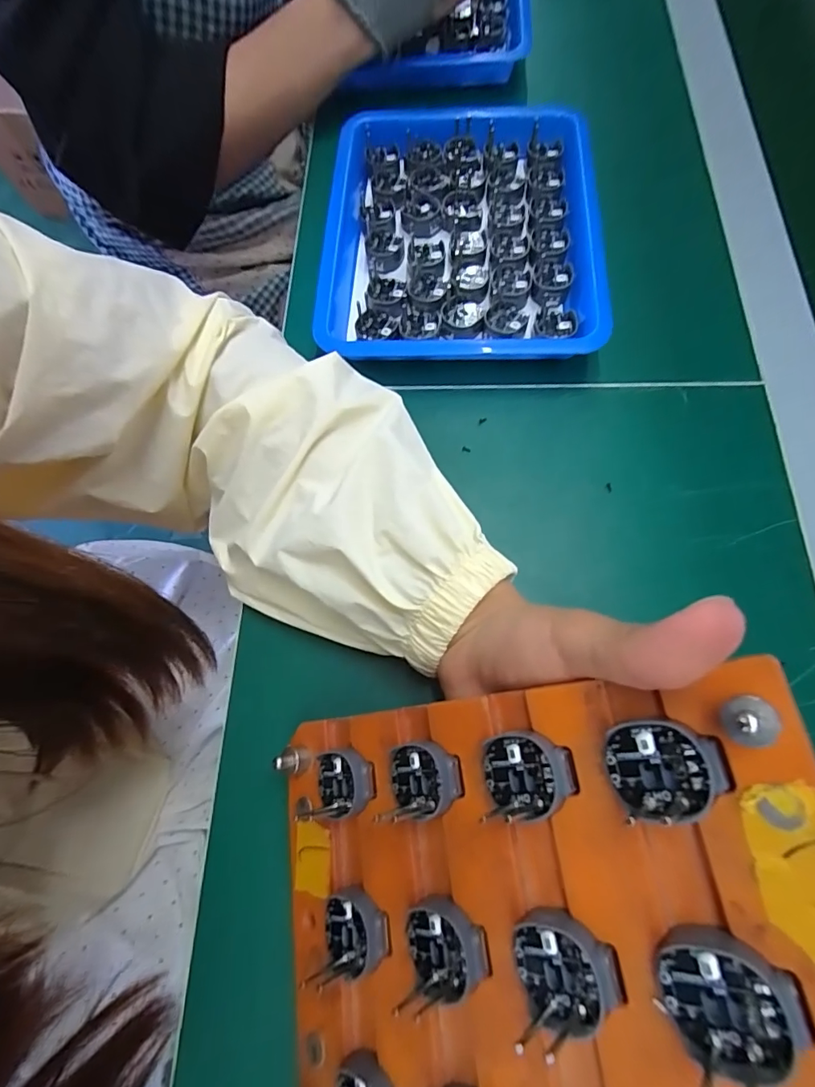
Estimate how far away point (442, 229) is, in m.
0.30
